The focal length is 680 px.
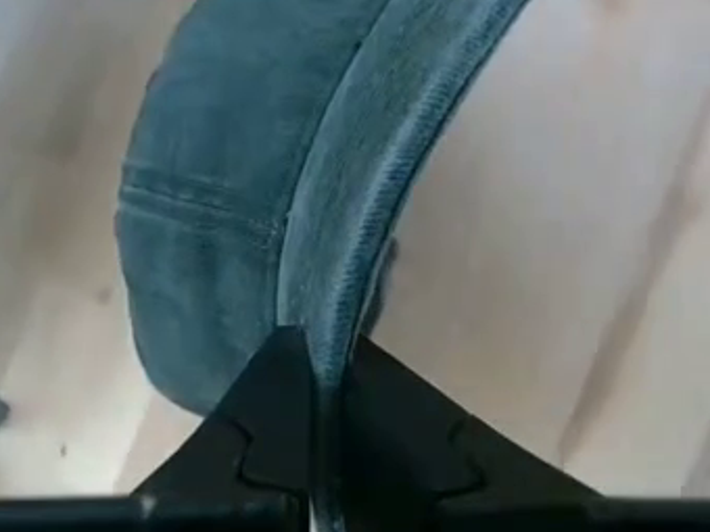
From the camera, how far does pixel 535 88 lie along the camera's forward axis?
32.3cm

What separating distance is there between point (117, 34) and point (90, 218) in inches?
4.34

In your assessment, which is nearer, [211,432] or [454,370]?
[211,432]

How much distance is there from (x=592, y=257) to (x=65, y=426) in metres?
0.28

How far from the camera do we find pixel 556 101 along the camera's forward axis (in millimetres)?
321

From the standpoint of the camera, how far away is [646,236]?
0.31 m

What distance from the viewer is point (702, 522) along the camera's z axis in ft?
0.13

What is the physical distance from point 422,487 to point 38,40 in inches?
16.37

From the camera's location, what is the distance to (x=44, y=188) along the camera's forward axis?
380 mm

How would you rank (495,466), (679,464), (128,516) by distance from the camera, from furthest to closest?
(679,464), (495,466), (128,516)

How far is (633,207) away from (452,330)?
9.4cm

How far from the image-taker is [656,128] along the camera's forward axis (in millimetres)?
311

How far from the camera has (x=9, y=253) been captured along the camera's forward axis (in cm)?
38.2

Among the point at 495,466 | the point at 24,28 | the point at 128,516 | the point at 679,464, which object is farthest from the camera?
the point at 24,28

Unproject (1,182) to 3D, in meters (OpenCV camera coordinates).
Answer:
(-0.218, -0.051, 0.388)

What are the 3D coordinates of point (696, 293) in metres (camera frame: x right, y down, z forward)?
(0.139, 0.011, 0.303)

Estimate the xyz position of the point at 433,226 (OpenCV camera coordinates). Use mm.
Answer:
(35, -19, 329)

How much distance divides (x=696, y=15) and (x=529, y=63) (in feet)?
0.23

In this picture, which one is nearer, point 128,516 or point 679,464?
point 128,516

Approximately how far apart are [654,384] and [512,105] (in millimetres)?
135

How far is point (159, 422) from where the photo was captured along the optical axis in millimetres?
352

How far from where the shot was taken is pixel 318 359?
9.2 cm

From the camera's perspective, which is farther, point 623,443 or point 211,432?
point 623,443
